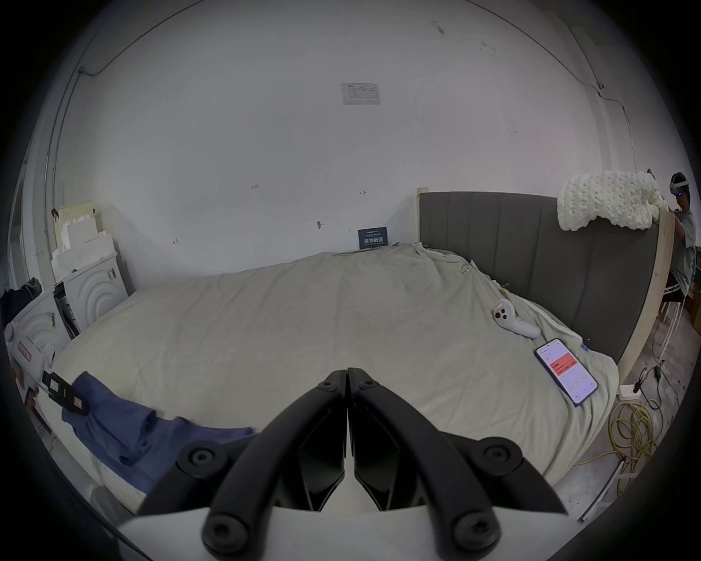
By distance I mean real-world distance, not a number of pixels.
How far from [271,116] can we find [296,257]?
34.01 inches

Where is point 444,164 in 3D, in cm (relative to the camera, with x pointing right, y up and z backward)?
(60.3, 74.9, -111.8)

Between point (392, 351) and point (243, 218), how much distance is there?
1.099 metres

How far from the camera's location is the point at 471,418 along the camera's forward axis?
0.235 m

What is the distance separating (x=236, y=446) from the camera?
0.163 ft

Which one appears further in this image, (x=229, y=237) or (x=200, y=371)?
(x=229, y=237)

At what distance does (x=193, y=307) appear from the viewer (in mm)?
664

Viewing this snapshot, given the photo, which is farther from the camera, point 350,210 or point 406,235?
point 406,235

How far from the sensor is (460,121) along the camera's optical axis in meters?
1.007

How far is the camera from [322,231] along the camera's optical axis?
117.3cm

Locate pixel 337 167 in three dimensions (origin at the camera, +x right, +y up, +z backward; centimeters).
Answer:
(-7.5, 63.8, -105.6)

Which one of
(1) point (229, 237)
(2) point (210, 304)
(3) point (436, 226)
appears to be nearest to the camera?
(2) point (210, 304)

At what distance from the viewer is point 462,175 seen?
1153 millimetres

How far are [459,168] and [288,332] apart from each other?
140.2 centimetres

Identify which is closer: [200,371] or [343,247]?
[200,371]

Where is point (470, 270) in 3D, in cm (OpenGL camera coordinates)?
(41.6, 3.6, -64.4)

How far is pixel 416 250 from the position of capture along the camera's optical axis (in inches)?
37.64

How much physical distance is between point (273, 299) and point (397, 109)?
1261mm

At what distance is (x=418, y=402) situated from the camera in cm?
28.7

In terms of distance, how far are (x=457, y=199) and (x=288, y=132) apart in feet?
3.118

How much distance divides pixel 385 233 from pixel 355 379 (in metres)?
1.206

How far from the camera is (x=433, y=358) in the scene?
0.364 m

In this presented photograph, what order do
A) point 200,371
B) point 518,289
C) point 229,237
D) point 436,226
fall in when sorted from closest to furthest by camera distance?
point 200,371 < point 518,289 < point 436,226 < point 229,237
